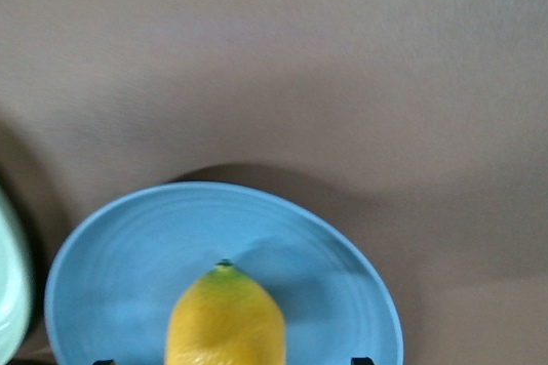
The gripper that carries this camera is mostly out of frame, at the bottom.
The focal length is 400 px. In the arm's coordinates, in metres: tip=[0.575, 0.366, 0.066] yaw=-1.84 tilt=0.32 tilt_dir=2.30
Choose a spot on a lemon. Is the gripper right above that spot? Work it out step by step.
Lemon: pixel (225, 351)
Spot straight below the gripper: (241, 344)
Offset right in the picture ~ -0.007 m
Offset up in the picture ~ -0.002 m
Picture right, in the arm's axes = (cos(yaw), sin(yaw)) = (cos(-1.84), sin(-1.84)) = (-0.266, -0.964)
Picture up, in the arm's axes = (-sin(yaw), cos(yaw)) = (0.964, -0.266)
Move = offset right * picture right + offset up * picture up = -0.007 * (-0.266, -0.964) + (-0.002) * (0.964, -0.266) = (0.000, 0.007) m
New position = tip + move = (0.575, 0.366) + (0.000, 0.007) = (0.575, 0.373) m
Distance to move = sqrt(0.000**2 + 0.007**2) = 0.007 m
Lined up (within 0.02 m)? 0.007 < 0.02, so yes
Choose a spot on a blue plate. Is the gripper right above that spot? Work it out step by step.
Blue plate: pixel (125, 267)
Spot straight below the gripper: (241, 344)
Offset right in the picture ~ -0.077 m
Offset up in the picture ~ 0.008 m
Picture right, in the arm's axes = (cos(yaw), sin(yaw)) = (cos(-1.84), sin(-1.84)) = (-0.266, -0.964)
Picture up, in the arm's axes = (-sin(yaw), cos(yaw)) = (0.964, -0.266)
Move = offset right * picture right + offset up * picture up = -0.077 * (-0.266, -0.964) + 0.008 * (0.964, -0.266) = (0.028, 0.072) m
New position = tip + move = (0.575, 0.366) + (0.028, 0.072) = (0.603, 0.438) m
Distance to move = sqrt(0.028**2 + 0.072**2) = 0.077 m
Lined up (within 0.02 m)? 0.077 >= 0.02, so no
